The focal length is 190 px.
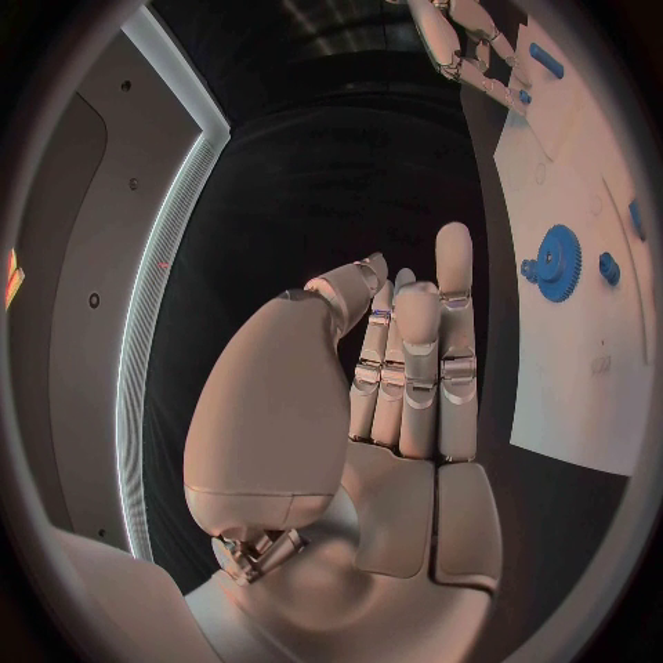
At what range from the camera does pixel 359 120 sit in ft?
2.49

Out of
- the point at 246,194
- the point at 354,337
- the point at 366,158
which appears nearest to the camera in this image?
the point at 354,337

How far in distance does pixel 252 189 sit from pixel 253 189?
1.1 cm

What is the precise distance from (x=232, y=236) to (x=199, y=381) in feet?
1.97

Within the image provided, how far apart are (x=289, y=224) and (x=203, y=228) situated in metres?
0.64

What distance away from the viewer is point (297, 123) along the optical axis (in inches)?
34.25

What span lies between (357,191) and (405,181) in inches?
8.11

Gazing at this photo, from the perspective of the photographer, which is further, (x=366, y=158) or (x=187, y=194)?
(x=187, y=194)

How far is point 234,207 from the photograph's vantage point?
0.88m

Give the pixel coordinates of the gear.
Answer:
[557, 261]

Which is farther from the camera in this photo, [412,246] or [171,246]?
[171,246]

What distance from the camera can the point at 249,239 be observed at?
0.80 metres

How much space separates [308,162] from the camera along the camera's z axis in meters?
0.79

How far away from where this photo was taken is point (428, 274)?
58.2cm

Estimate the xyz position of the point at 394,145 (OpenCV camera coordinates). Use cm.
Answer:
(27.8, -69.9, 69.1)

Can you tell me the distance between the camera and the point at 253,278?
76.0cm

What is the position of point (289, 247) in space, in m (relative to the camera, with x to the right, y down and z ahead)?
(-0.186, -0.280, 0.736)

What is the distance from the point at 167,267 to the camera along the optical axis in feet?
3.06
